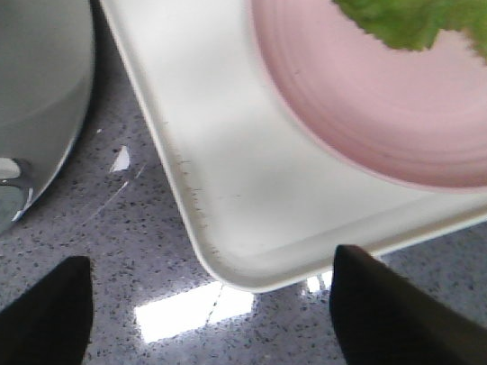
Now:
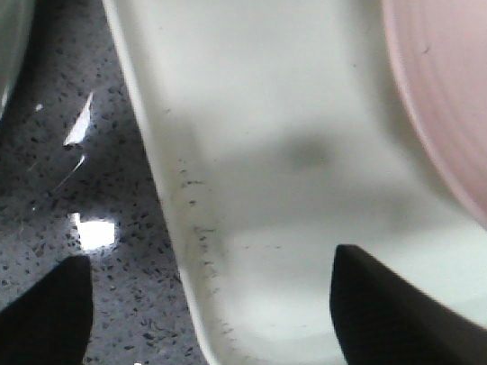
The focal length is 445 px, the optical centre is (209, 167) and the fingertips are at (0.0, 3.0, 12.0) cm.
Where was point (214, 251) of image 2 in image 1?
[201, 202]
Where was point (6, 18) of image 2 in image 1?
[76, 88]
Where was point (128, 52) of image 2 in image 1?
[144, 100]
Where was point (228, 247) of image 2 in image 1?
[210, 199]
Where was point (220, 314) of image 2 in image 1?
[209, 241]
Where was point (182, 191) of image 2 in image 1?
[178, 166]
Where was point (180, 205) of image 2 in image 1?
[178, 175]
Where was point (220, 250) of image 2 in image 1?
[205, 201]
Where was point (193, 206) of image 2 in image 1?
[185, 175]
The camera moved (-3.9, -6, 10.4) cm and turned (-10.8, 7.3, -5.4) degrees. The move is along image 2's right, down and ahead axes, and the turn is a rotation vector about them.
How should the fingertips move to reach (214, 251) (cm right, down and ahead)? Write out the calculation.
In image 1: (201, 202)
Lens distortion: small
Corrected for the turn = (201, 202) rotated by (10.8, -7.3, 5.4) degrees = (144, 114)
Parallax in y = 114 - 251 = -137 px
Pixels from centre = 114 - 167 = -53 px
Depth = (focal length * move down - pixels from centre * move ahead) / parallax = (445 * (-6) - (-53) * 10.4) / (-137) = (-2670 - (-551.2)) / (-137) = -2118.8 / (-137) = 15.5 cm
Right of the camera = (x - centre x) * depth / focal length = (214 - 209) * 15.5 / 445 = 0.2 cm
Down from the camera = (y - centre y) * depth / focal length = (251 - 167) * 15.5 / 445 = 2.9 cm
From the fingertips = (right, down, depth) - fingertips = (0.2, 2.9, 15.5) - (0.0, 3.0, 12.0) = (0.2, -0.1, 3.5) cm
Between the fingers? no
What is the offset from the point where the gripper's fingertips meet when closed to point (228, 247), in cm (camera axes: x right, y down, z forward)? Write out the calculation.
In image 1: (210, 199)
Lens distortion: small
Corrected for the turn = (210, 199) rotated by (10.8, -7.3, 5.4) degrees = (154, 112)
Parallax in y = 112 - 247 = -135 px
Pixels from centre = 112 - 167 = -55 px
Depth = (focal length * move down - pixels from centre * move ahead) / parallax = (445 * (-6) - (-55) * 10.4) / (-135) = (-2670 - (-572)) / (-135) = -2098 / (-135) = 15.5 cm
Right of the camera = (x - centre x) * depth / focal length = (228 - 209) * 15.5 / 445 = 0.7 cm
Down from the camera = (y - centre y) * depth / focal length = (247 - 167) * 15.5 / 445 = 2.8 cm
From the fingertips = (right, down, depth) - fingertips = (0.7, 2.8, 15.5) - (0.0, 3.0, 12.0) = (0.7, -0.2, 3.5) cm
Between the fingers? no
